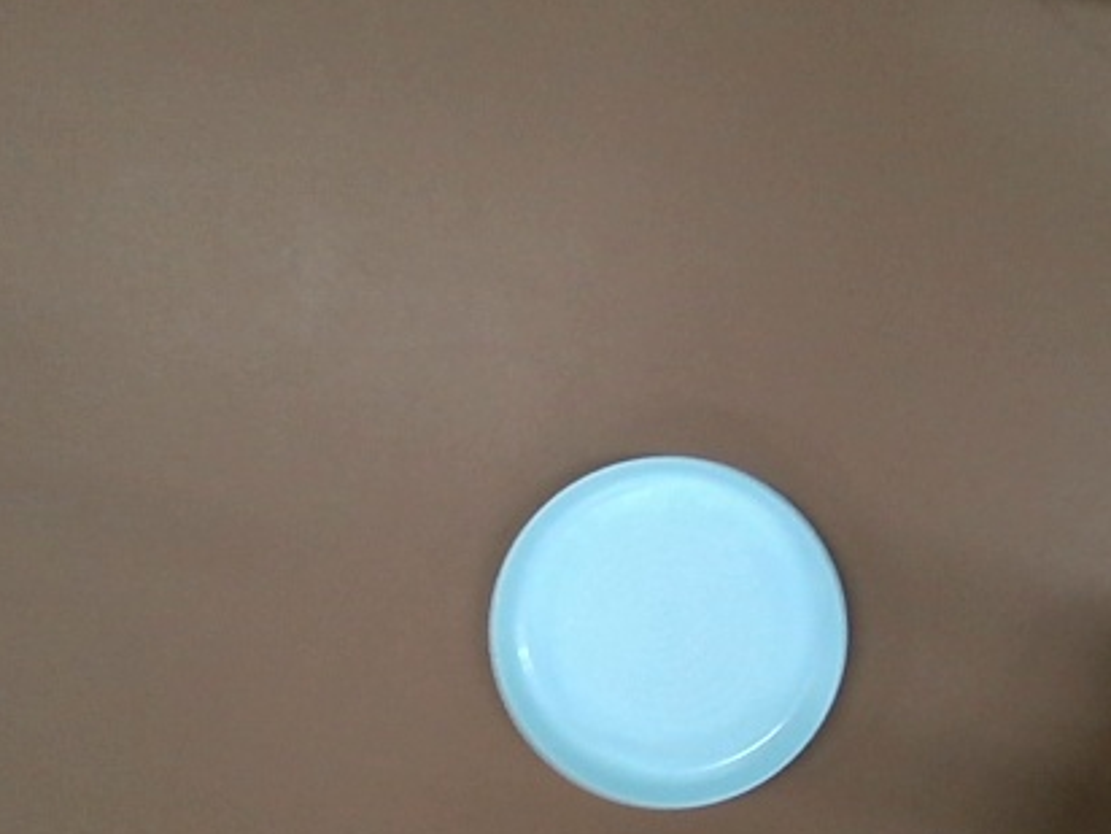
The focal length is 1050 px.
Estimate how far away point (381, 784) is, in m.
0.594
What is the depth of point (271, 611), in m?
0.591
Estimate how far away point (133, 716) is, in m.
0.606
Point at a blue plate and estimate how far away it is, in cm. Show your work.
Location: (670, 632)
Edge pixels: (489, 632), (848, 632)
Size in pixels = 848 - 489 = 359 px
Physical size: about 19.0 cm
Depth = focal length * physical size / size in pixels = 1050 * 19.0 / 359 = 55.6 cm
